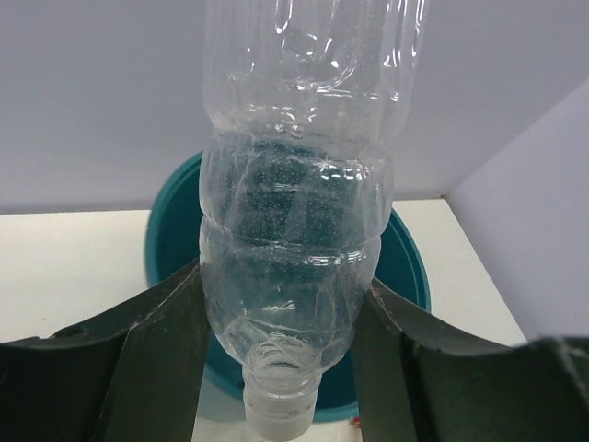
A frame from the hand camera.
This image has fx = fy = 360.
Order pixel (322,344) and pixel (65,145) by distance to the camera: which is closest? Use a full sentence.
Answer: Between pixel (65,145) and pixel (322,344), the nearer to the camera turns out to be pixel (322,344).
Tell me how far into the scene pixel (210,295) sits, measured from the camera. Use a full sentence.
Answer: From the look of it, pixel (210,295) is 122 mm from the camera.
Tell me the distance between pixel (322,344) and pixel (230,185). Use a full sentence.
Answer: The distance of pixel (322,344) from pixel (230,185) is about 60 mm.
